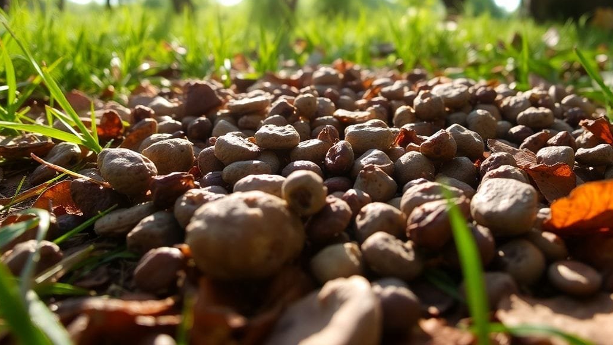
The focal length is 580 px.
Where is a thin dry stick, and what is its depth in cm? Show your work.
Position in the image: (68, 171)
Edge pixels: (29, 155), (110, 187)
Span in the image = √((110 - 29)² + (187 - 155)²) = 87 px
Physical span ≈ 5.2 cm
Distance = focal length × physical span / span in the image = 580 × 5.2 / 87 = 34.7 cm
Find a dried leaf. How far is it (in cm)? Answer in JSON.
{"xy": [607, 209], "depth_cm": 27.9}
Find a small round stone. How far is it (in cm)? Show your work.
Position in the image: (505, 206)
Edge pixels: (471, 200), (536, 211)
Span in the image = √((536 - 471)² + (211 - 200)²) = 66 px
Physical span ≈ 3.2 cm
Distance = focal length × physical span / span in the image = 580 × 3.2 / 66 = 28.1 cm
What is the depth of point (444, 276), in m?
0.281
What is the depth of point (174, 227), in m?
0.305
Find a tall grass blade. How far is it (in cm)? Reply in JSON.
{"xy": [602, 84], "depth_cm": 45.6}
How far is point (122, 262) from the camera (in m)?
0.304
